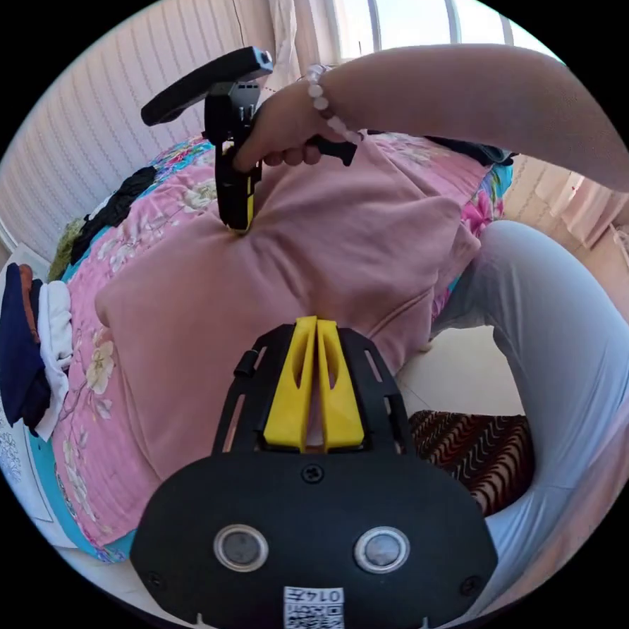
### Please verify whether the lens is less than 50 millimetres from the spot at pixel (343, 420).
No

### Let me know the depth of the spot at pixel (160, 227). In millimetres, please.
Roughly 325 millimetres

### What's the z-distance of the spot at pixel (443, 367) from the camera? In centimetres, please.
Roughly 64.8 centimetres

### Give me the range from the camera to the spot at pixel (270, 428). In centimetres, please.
Roughly 6.2 centimetres

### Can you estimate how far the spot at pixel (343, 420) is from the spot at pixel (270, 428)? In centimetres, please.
Roughly 2.7 centimetres

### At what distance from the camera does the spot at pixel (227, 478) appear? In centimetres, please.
Roughly 4.2 centimetres

